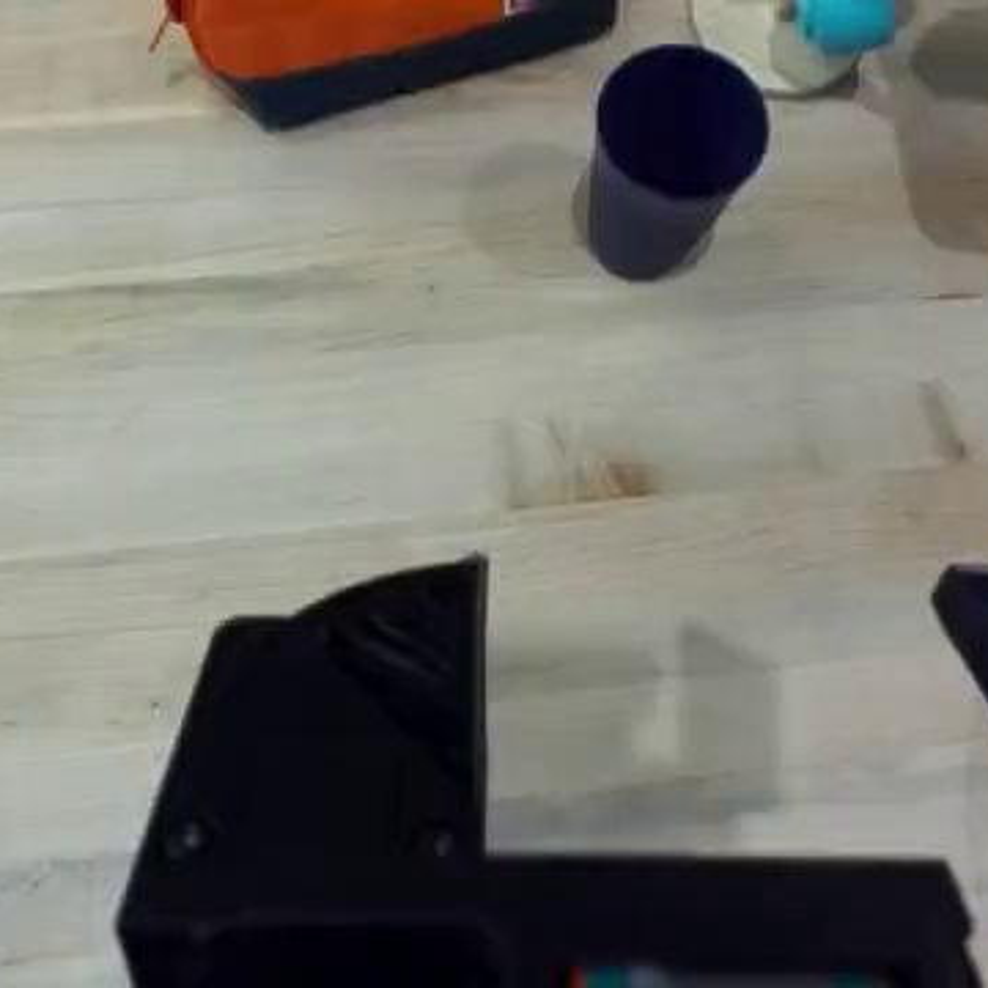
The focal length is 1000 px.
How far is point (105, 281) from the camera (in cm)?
51.3
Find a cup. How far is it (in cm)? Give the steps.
Position in the image: (679, 160)
Edge pixels: (591, 254), (726, 60)
Apparent span = √((726 − 591)² + (254 − 60)²) = 236 px
Actual span ≈ 11.1 cm
Depth = focal length × actual span ÷ apparent span = 1000 × 11.1 ÷ 236 = 47.0 cm
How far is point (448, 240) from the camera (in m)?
0.527
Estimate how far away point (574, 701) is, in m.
0.480
